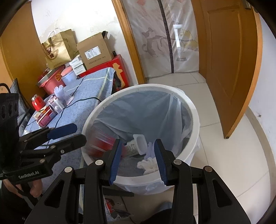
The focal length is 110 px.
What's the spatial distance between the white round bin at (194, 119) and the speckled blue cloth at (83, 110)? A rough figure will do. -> About 279 mm.
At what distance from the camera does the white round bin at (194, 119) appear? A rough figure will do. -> About 163 mm.
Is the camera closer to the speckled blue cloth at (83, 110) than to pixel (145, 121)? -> Yes.
